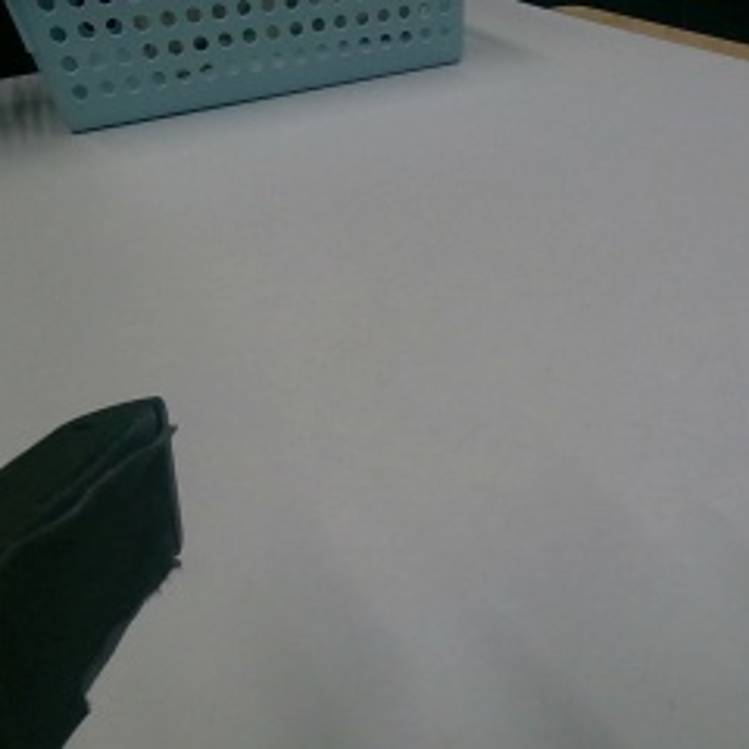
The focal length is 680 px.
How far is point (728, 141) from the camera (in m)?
0.35
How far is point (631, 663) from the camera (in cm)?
13.7
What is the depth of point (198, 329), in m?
0.23
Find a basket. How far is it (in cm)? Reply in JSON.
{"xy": [241, 51], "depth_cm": 40.8}
